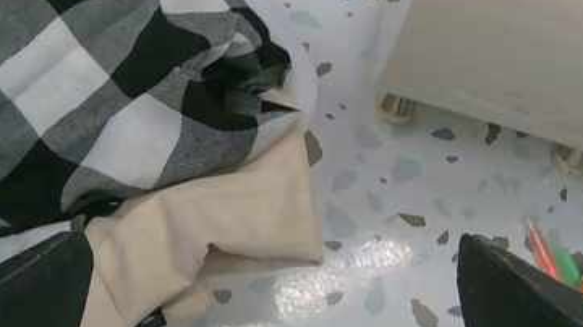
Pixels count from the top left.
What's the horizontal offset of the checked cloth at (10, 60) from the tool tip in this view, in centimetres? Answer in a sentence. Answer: Compared with the fingertips, the checked cloth at (10, 60) sits off to the side by 11.9 centimetres left.
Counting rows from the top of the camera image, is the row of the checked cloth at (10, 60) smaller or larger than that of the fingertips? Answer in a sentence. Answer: The row number is smaller for the checked cloth at (10, 60).
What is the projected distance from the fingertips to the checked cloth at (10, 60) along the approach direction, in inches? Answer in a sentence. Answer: The gripper's remaining advance to be level with the checked cloth at (10, 60) is 5.0 inches.
